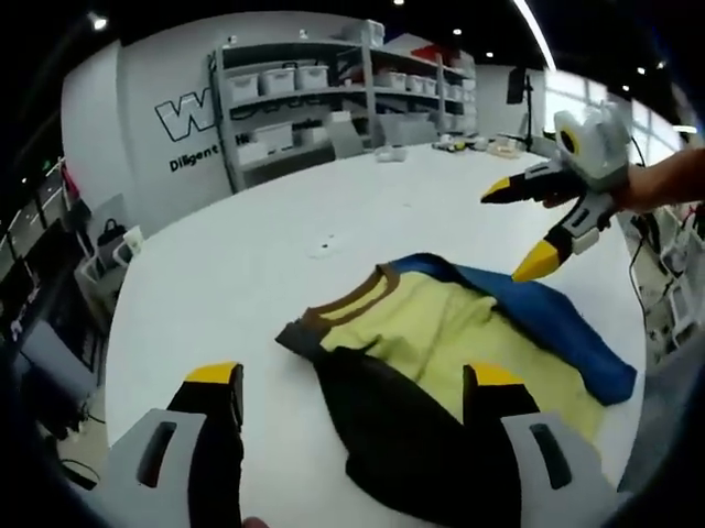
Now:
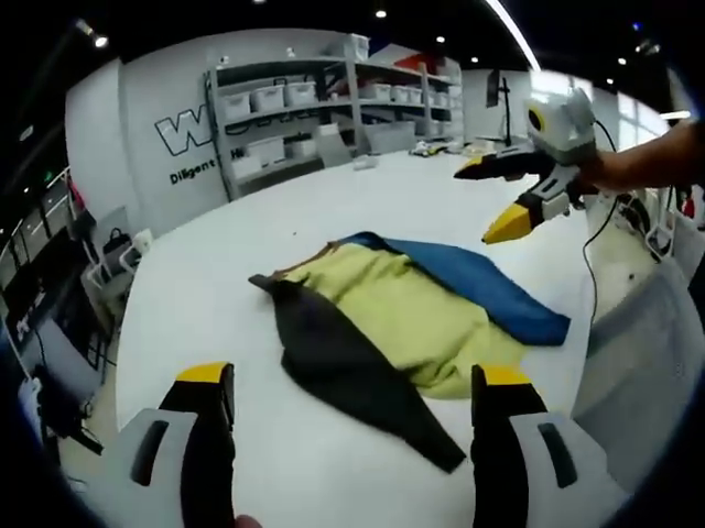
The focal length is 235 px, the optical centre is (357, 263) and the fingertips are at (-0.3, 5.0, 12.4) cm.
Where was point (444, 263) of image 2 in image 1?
[530, 307]
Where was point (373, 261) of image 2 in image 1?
[448, 301]
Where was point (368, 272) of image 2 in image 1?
[445, 319]
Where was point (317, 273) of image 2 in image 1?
[391, 335]
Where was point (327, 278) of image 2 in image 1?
[406, 343]
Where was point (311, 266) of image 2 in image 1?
[373, 317]
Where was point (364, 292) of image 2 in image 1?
[450, 356]
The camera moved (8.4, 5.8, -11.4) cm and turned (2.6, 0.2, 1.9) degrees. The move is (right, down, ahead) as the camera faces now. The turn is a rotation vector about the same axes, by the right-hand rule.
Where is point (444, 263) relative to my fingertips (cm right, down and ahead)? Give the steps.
Same point in image 1: (530, 307)
Lens distortion: too large to triangulate
Estimated depth ~ 33.3 cm
Right of the camera ~ 13.0 cm
Down from the camera ~ -0.1 cm
From the fingertips = (right, down, depth) - fingertips = (13.0, -0.1, 33.3) - (-0.3, 5.0, 12.4) = (13.3, -5.1, 20.9) cm
Between the fingers? no
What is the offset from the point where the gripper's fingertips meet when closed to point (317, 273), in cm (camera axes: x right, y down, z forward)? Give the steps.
Same point in image 1: (391, 335)
Lens distortion: small
Without the rotation = (391, 335) rotated by (-2.6, -0.2, -1.9) degrees = (393, 346)
Shift in x = 393 - 317 = 76 px
Pixels from centre = 393 - 357 = 36 px
Depth = (focal length * move right - pixels from centre * move ahead) / shift = (235 * 8.4 - 36 * (-11.4)) / 76 = (1974 - (-410.4)) / 76 = 2384.4 / 76 = 31.4 cm
Right of the camera = (x - centre x) * depth / focal length = (317 - 357) * 31.4 / 235 = -5.3 cm
Down from the camera = (y - centre y) * depth / focal length = (273 - 263) * 31.4 / 235 = 1.3 cm
From the fingertips = (right, down, depth) - fingertips = (-5.3, 1.3, 31.4) - (-0.3, 5.0, 12.4) = (-5.0, -3.7, 19.0) cm
Between the fingers? no
